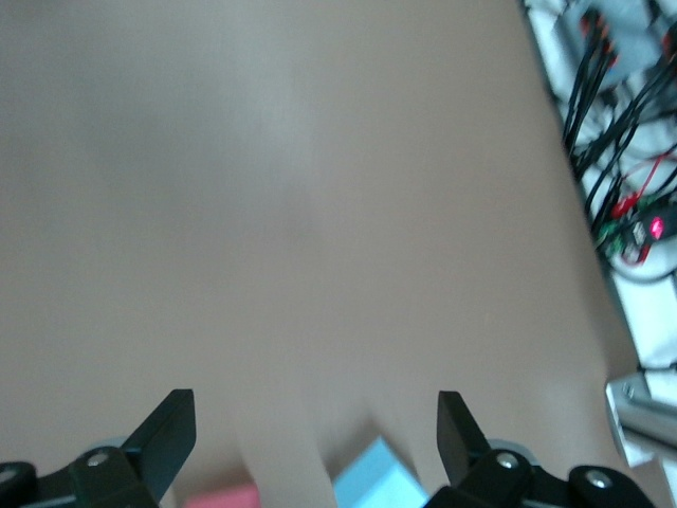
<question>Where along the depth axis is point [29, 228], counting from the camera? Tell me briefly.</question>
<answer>352 mm.</answer>
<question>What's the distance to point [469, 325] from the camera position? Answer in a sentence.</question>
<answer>The camera is 396 mm from point [469, 325].</answer>
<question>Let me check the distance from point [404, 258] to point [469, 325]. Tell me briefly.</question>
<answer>Close to 90 mm.</answer>
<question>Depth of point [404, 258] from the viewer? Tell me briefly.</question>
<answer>About 394 mm.</answer>
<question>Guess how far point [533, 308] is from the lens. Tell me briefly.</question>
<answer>Looks like 407 mm.</answer>
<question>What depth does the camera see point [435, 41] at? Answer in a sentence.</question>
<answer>It's about 419 mm away.</answer>
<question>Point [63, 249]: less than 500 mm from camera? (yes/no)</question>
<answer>Yes</answer>
